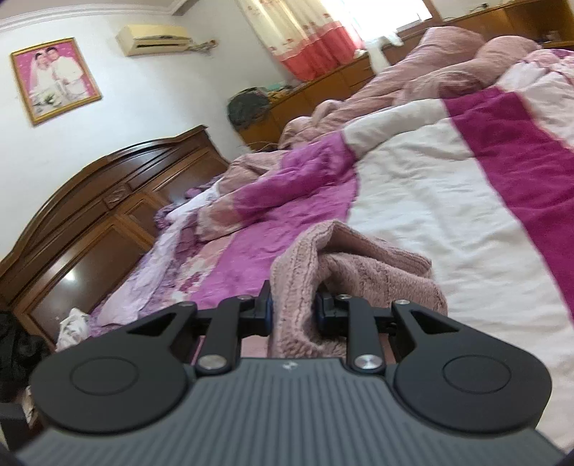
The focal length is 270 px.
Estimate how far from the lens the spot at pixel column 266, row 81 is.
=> about 255.5cm
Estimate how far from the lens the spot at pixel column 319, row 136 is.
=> about 102.4cm
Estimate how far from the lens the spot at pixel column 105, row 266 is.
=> about 102.3cm
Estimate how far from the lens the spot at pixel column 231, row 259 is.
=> about 70.9cm
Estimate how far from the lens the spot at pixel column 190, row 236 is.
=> about 94.4cm
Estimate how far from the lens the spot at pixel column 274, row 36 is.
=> about 216.4cm
